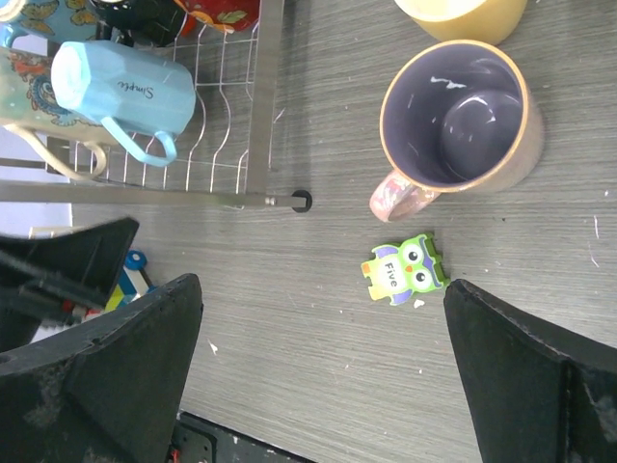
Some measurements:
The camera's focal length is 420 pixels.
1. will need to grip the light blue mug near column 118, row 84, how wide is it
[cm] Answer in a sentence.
The width of the light blue mug near column 118, row 84 is 8 centimetres.
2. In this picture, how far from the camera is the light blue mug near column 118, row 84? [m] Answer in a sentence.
The camera sees the light blue mug near column 118, row 84 at a depth of 0.37 metres.
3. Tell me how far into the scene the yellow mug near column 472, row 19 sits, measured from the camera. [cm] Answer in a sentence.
The camera is separated from the yellow mug near column 472, row 19 by 25 centimetres.
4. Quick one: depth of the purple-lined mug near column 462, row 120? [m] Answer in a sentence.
The purple-lined mug near column 462, row 120 has a depth from the camera of 0.35 metres.
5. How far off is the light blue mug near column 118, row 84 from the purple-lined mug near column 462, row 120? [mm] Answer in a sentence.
A string stretched from the purple-lined mug near column 462, row 120 to the light blue mug near column 118, row 84 would measure 304 millimetres.
